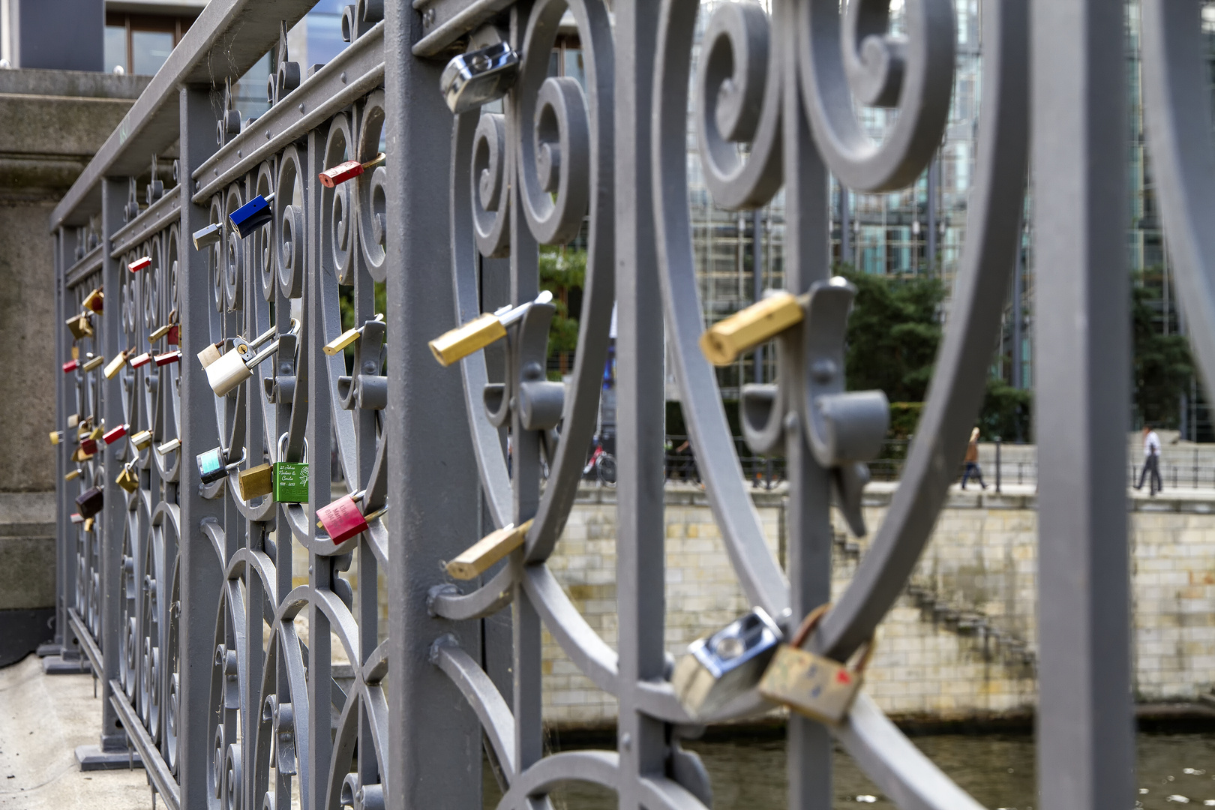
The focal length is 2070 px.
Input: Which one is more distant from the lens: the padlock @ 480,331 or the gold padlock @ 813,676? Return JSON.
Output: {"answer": "padlock"}
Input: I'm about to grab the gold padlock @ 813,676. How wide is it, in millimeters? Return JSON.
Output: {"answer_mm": 44}
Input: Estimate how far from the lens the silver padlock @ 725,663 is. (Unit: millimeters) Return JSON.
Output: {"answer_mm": 835}
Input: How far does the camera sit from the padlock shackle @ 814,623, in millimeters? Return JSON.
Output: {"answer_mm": 821}
